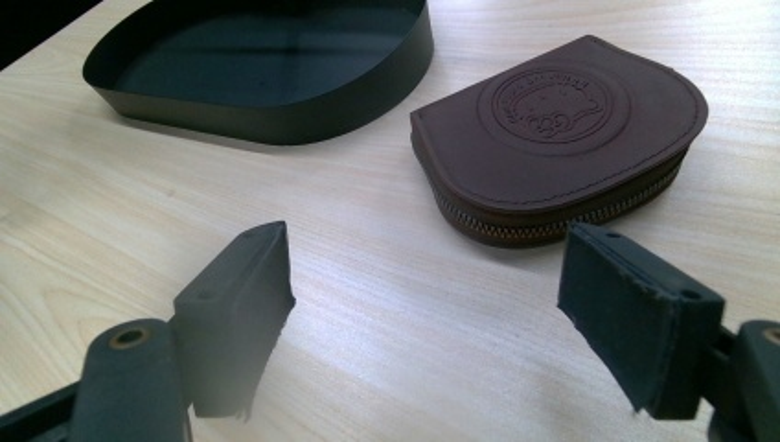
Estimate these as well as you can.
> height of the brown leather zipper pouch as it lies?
The brown leather zipper pouch rises 2.8cm from the work surface.
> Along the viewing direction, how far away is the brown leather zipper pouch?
The z-distance from the camera to the brown leather zipper pouch is 15.5cm.
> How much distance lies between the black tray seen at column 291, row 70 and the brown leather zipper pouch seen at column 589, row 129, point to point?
The 3D distance between the black tray seen at column 291, row 70 and the brown leather zipper pouch seen at column 589, row 129 comes to 20.9cm.
